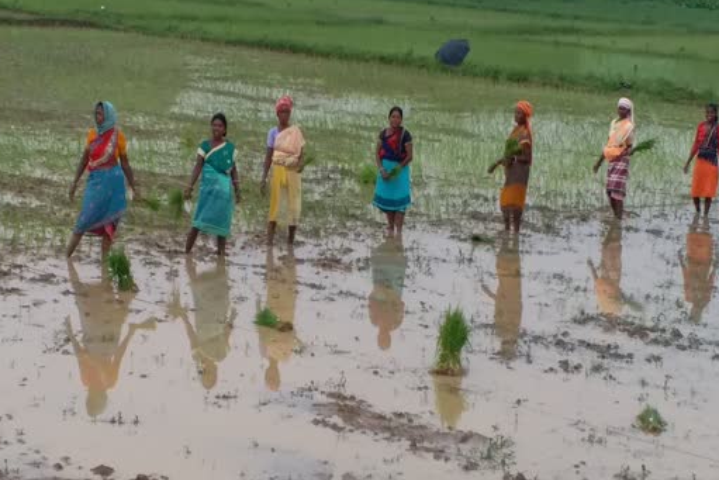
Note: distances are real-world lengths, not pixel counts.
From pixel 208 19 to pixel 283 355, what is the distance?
79.4ft

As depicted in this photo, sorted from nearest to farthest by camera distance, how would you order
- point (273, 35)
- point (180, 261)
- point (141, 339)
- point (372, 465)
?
1. point (372, 465)
2. point (141, 339)
3. point (180, 261)
4. point (273, 35)

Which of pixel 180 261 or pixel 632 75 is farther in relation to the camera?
pixel 632 75

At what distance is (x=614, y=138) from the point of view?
45.4 ft

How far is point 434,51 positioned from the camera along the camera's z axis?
92.6ft

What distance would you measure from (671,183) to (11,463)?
434 inches

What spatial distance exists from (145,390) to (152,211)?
4.91 m

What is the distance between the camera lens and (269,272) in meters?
11.1

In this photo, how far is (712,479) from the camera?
715 centimetres

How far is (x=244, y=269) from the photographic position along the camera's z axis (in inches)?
437

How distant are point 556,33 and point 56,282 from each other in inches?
1049

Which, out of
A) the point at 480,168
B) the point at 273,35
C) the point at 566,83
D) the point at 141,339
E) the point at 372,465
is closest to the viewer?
the point at 372,465

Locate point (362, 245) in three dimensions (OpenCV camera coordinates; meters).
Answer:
(0.02, 0.05, 12.20)

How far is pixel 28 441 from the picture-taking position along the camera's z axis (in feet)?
23.3

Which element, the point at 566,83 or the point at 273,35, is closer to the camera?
the point at 566,83

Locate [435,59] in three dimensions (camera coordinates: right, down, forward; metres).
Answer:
(1.38, -3.27, 26.26)

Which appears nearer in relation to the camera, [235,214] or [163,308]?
[163,308]

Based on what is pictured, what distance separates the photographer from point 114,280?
10.3 metres

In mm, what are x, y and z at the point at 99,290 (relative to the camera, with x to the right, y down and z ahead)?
(-1814, 353, 10052)

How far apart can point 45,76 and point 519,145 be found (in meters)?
10.5

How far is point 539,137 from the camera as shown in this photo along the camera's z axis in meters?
18.8

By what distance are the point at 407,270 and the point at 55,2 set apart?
24.1m

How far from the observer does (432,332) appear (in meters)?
9.59
